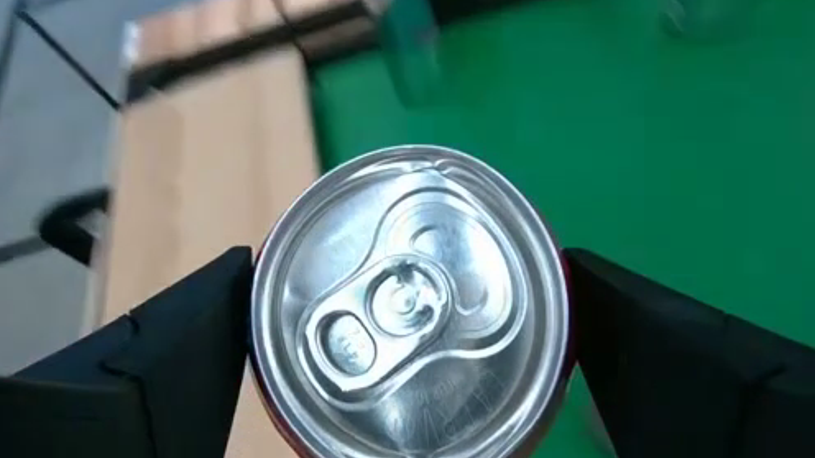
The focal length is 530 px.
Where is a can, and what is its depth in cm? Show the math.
Position in the image: (411, 317)
Edges: (252, 308), (569, 308)
Size in pixels = 569 - 252 = 317 px
Physical size ~ 5.5 cm
Depth = focal length * physical size / size in pixels = 530 * 5.5 / 317 = 9.2 cm
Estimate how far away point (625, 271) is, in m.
0.09
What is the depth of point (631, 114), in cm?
44.4
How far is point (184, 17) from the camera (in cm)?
66.9
